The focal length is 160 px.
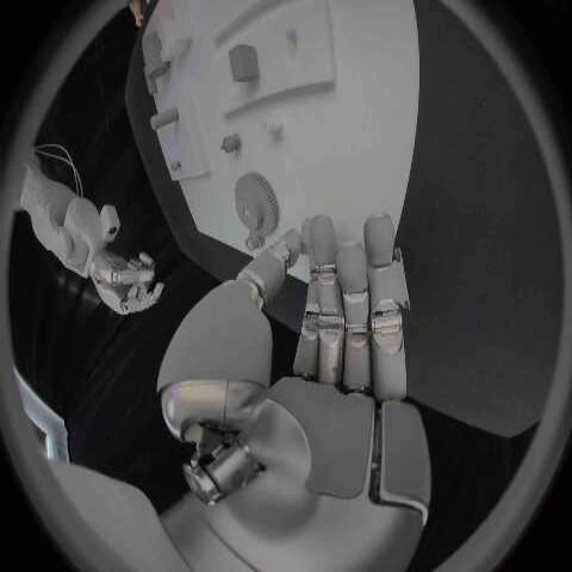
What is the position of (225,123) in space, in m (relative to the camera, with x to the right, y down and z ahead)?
(-0.068, -0.139, 0.132)

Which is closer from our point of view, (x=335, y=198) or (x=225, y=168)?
(x=335, y=198)

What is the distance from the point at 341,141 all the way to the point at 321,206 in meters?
0.051

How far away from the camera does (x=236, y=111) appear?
0.383ft

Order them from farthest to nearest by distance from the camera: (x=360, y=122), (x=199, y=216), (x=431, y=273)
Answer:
(x=199, y=216), (x=431, y=273), (x=360, y=122)

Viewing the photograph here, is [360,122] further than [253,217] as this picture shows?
No

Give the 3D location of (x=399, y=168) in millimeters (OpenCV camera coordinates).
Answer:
(75, -64, 85)

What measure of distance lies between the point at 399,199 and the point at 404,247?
3.8 centimetres

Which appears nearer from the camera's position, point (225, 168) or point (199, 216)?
point (225, 168)

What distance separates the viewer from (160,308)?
992 millimetres

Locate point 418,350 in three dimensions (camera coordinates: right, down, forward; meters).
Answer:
(0.167, 0.067, 0.164)

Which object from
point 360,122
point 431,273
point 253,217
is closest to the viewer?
point 360,122

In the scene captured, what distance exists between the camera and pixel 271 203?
0.501 ft

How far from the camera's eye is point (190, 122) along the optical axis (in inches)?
5.51

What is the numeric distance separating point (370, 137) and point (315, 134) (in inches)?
1.60

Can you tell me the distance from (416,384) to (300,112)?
0.319 m

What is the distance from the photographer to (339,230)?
14.2cm

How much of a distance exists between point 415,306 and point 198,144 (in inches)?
11.86

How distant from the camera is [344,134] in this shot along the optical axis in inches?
3.58

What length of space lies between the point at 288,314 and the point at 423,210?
240mm

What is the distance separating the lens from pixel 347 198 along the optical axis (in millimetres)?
120

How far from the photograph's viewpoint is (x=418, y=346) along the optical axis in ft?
0.528

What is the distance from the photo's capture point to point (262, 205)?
0.157m
